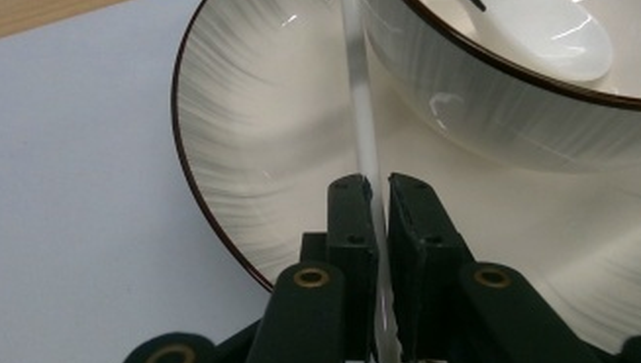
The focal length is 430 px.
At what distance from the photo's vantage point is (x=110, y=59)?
0.18m

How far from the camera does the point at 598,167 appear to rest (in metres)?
0.10

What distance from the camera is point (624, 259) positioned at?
120mm

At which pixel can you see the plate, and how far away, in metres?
(251, 128), 0.145 metres

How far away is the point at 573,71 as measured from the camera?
0.14 m

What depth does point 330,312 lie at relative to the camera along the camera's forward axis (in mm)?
62

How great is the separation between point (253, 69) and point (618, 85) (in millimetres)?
123

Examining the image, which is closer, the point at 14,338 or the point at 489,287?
the point at 489,287

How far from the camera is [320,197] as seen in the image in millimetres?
137

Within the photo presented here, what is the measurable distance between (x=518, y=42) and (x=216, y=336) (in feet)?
0.43

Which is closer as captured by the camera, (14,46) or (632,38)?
(632,38)

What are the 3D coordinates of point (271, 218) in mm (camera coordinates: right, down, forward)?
(-15, 11, 129)

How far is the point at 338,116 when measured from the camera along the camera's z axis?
0.498 feet

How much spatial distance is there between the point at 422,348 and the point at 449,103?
53mm

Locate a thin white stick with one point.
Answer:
(363, 136)

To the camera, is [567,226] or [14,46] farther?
[14,46]

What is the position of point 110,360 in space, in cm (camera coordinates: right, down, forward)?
(-6.1, 5.2, 12.5)

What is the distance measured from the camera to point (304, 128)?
0.15 metres

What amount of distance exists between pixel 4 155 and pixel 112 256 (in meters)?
0.06
